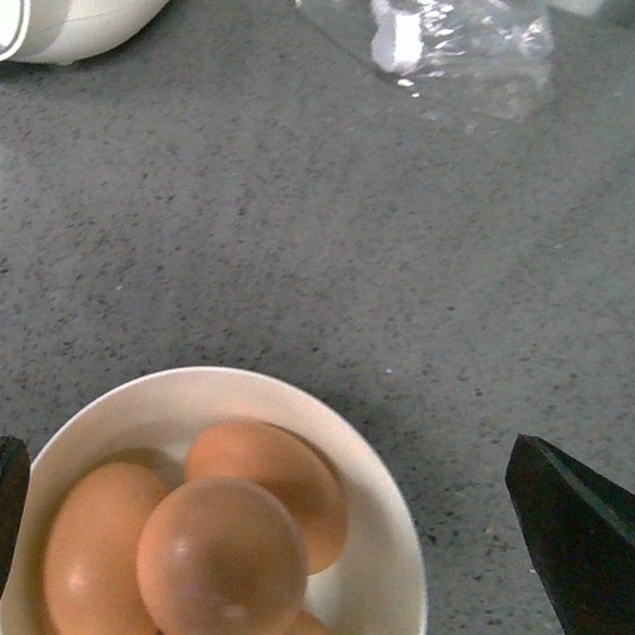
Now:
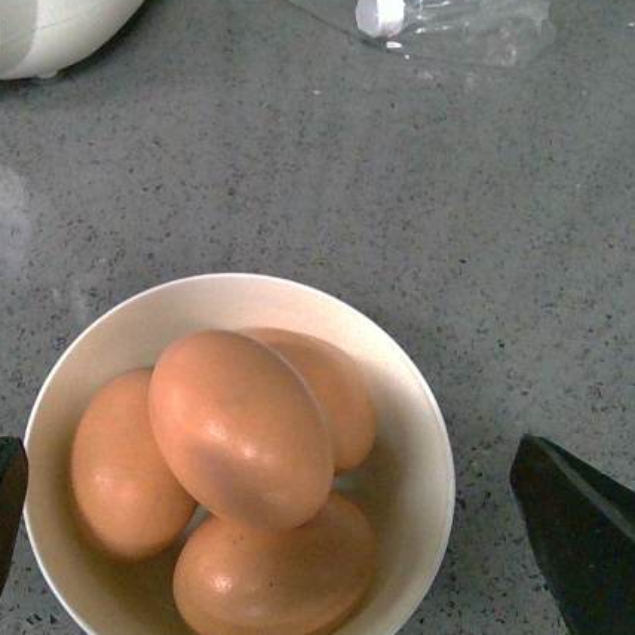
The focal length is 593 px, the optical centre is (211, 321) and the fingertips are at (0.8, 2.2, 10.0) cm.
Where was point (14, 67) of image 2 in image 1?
[36, 53]
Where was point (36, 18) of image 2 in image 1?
[68, 11]
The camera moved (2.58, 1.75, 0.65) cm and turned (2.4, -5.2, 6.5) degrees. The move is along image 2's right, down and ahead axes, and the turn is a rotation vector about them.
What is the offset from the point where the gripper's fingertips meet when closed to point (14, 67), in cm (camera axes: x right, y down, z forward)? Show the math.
Match in image 1: (36, 53)
Lens distortion: small
With the camera's turn undone = (36, 53) rotated by (-2.4, 5.2, -6.5) degrees = (69, 106)
Disparity in x = 69 - 14 = 55 px
Pixels from centre = 69 - 211 = -142 px
Depth = (focal length · move right - pixels from centre · move ahead) / disparity = (593 · 2.58 - (-142) · 0.65) / 55 = (1529.94 - (-92.3)) / 55 = 1622.24 / 55 = 29.5 cm
Right of the camera ≈ -9.9 cm
Down from the camera ≈ -12.8 cm
From the fingertips = (right, down, depth) - fingertips = (-9.9, -12.8, 29.5) - (0.8, 2.2, 10.0) = (-10.7, -15.0, 19.5) cm
Is that point where the fingertips would close? no
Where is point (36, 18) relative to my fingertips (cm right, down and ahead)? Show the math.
Match in image 1: (68, 11)
Lens distortion: small
With the camera's turn undone = (68, 11) rotated by (-2.4, 5.2, -6.5) degrees = (95, 62)
Disparity in x = 95 - 36 = 59 px
Pixels from centre = 95 - 211 = -116 px
Depth = (focal length · move right - pixels from centre · move ahead) / disparity = (593 · 2.58 - (-116) · 0.65) / 59 = (1529.94 - (-75.4)) / 59 = 1605.34 / 59 = 27.2 cm
Right of the camera ≈ -8.1 cm
Down from the camera ≈ -14.0 cm
From the fingertips = (right, down, depth) - fingertips = (-8.1, -14.0, 27.2) - (0.8, 2.2, 10.0) = (-8.9, -16.2, 17.2) cm
Is that point where the fingertips would close? no
